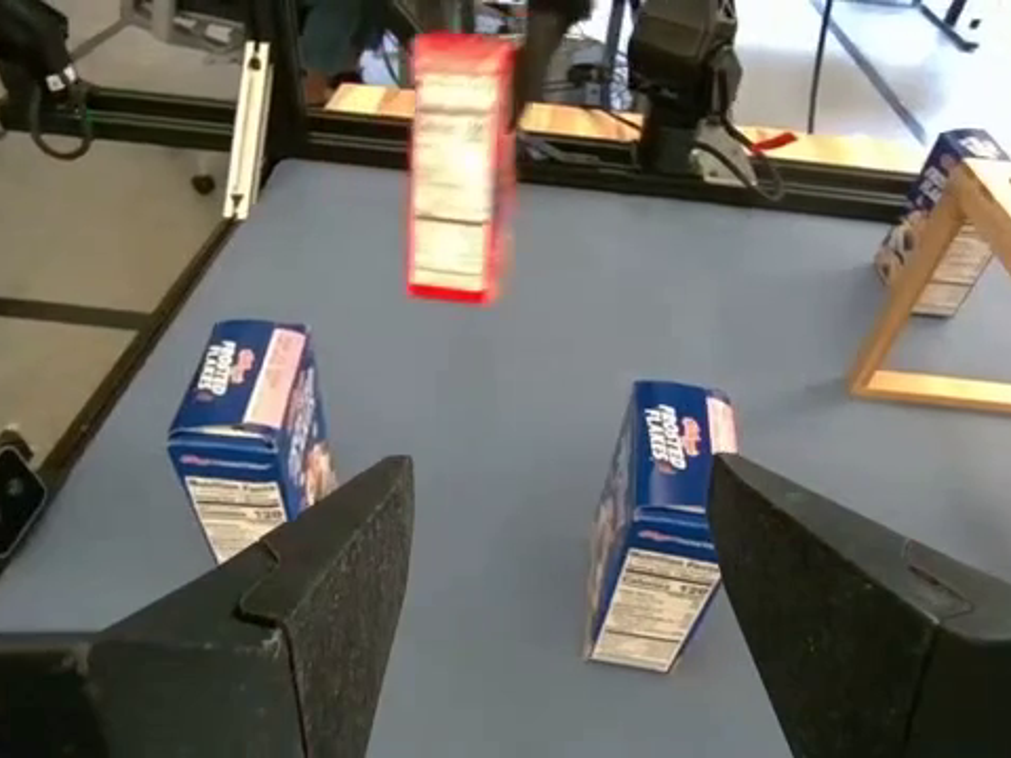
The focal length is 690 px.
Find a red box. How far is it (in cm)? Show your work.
Pixel: (462, 150)
Opposite edges: (411, 166), (514, 170)
Apparent size = √((514 − 411)² + (170 − 166)²) = 103 px
Actual size ≈ 5.1 cm
Distance = focal length × actual size / apparent size = 690 × 5.1 / 103 = 34.2 cm
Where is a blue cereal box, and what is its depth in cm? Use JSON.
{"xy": [967, 144], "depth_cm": 49.4}
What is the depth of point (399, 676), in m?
0.317
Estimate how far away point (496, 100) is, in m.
0.303
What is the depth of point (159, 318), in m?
0.477
